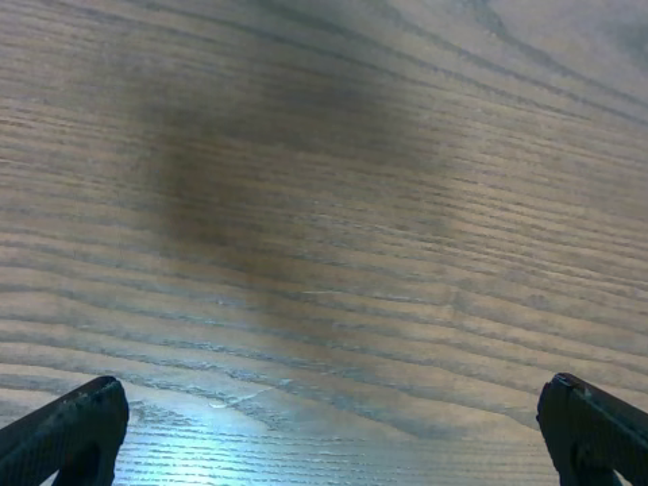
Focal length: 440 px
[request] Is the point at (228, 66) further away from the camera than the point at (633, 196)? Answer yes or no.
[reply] no
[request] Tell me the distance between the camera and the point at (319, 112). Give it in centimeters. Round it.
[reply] From where the picture was taken, the point at (319, 112) is about 23 cm away.
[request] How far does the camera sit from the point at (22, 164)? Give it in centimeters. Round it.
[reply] The camera sees the point at (22, 164) at a depth of 21 cm.
